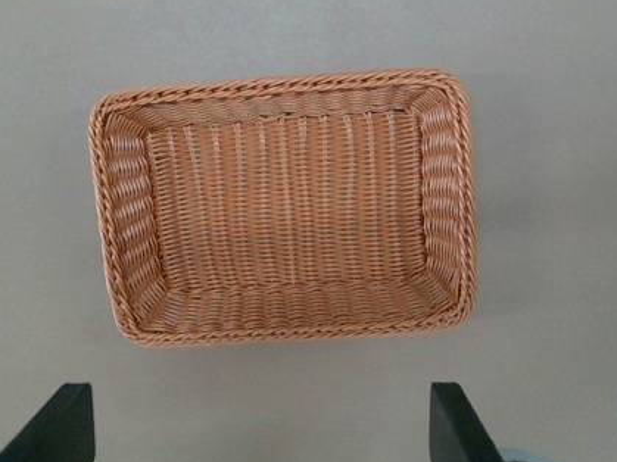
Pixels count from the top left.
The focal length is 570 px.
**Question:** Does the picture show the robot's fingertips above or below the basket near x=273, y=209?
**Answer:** below

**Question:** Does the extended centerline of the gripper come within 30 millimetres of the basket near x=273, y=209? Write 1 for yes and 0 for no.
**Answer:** 1

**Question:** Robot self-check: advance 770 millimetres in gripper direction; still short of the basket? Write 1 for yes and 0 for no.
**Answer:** 0

